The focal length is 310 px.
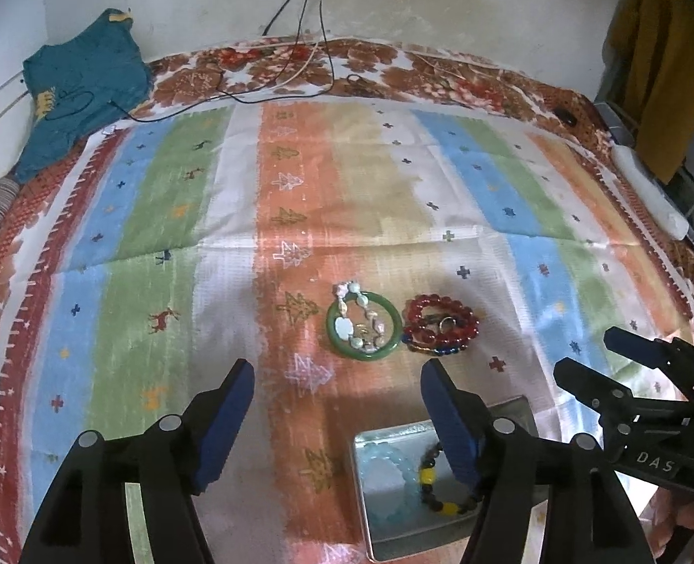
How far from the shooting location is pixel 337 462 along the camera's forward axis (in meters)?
0.212

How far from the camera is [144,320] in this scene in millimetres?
256

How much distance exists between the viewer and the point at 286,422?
0.223 metres

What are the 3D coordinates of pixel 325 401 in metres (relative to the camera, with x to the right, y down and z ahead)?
(-0.017, 0.100, 0.243)

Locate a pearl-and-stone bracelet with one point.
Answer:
(356,316)

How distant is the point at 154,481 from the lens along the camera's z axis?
1.90 inches

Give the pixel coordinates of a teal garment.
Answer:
(82, 90)

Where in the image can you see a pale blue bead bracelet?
(389,482)

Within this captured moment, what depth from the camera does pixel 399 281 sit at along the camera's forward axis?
1.060ft

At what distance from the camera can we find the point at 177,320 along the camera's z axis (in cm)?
26.1

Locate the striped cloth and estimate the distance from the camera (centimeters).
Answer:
[231,238], 32.5 centimeters

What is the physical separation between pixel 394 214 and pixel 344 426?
10.13 inches

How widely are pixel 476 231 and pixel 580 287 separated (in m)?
0.192

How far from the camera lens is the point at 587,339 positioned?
308mm

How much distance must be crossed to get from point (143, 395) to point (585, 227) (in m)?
0.712

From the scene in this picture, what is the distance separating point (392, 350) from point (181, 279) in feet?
0.740

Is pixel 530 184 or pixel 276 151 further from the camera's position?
pixel 530 184

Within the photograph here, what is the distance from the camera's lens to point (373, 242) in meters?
0.348

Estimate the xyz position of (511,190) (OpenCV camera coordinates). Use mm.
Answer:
(286, -159, 459)

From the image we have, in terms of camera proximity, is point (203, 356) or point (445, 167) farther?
point (445, 167)

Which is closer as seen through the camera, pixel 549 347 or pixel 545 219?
pixel 549 347
